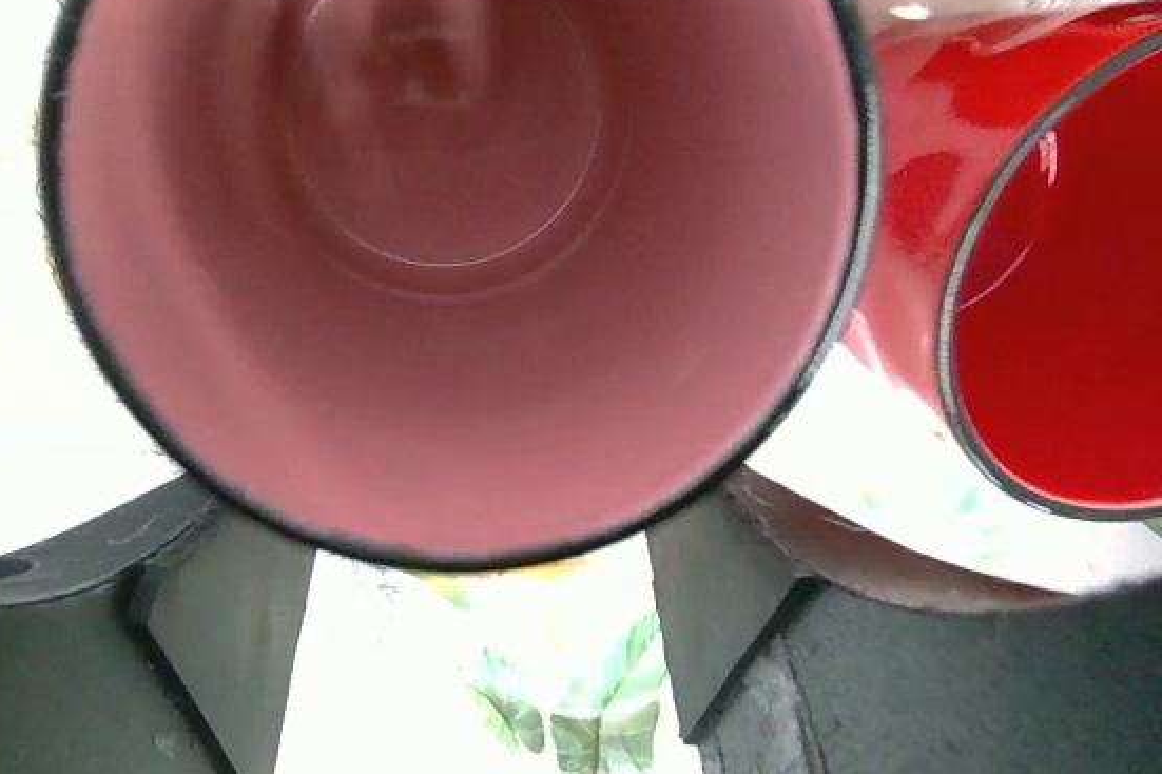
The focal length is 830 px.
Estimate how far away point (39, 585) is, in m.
0.065
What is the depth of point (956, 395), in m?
0.134
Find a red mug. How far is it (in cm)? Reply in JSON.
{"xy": [1009, 306], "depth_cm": 20.5}
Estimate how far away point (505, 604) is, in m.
0.245
